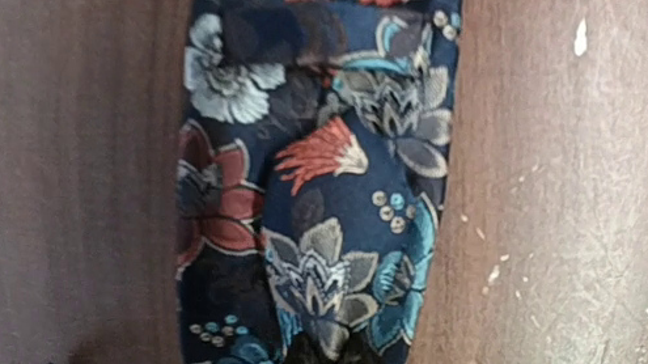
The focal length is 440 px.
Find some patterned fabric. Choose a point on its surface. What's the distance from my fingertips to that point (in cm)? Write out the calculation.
Where the fingertips would meet: at (327, 354), depth ≈ 9.3 cm
Patterned fabric: at (321, 56), depth ≈ 8.3 cm
Forward = object depth − fingertip depth = 8.3 − 9.3 = -1.0 cm
Right of the fingertips ≈ -0.1 cm
Down from the fingertips ≈ -6.6 cm
Straight-line distance = √(forward² + right² + down²) = √((-1.0)² + (-0.1)² + (-6.6)²) = 6.7 cm
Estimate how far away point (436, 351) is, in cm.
10.2
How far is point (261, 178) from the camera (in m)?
0.10
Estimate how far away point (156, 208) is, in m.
0.12
